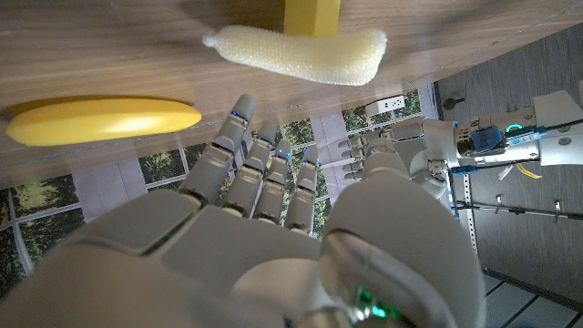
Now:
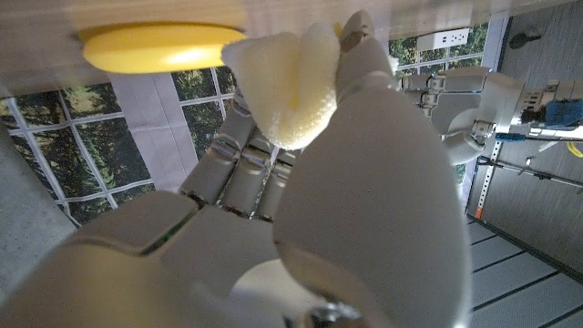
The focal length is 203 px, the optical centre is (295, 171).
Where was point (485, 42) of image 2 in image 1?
[420, 104]
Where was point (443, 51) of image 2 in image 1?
[389, 114]
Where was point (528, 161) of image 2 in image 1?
[499, 199]
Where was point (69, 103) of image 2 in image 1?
[18, 201]
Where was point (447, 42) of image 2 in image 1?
[389, 106]
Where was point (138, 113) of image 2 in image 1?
[98, 201]
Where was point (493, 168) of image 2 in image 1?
[471, 210]
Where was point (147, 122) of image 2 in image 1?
[107, 210]
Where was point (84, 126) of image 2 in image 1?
[30, 223]
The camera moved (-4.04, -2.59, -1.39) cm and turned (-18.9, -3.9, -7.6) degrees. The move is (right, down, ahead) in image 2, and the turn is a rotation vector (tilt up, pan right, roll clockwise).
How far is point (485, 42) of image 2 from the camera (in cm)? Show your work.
Match in image 1: (420, 104)
Lens distortion: small, but non-square pixels can throw off triangulation
Estimated depth ≈ 78.0 cm
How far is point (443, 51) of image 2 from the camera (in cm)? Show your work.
Match in image 1: (389, 114)
Lens distortion: small, but non-square pixels can throw off triangulation
Estimated depth ≈ 77.3 cm
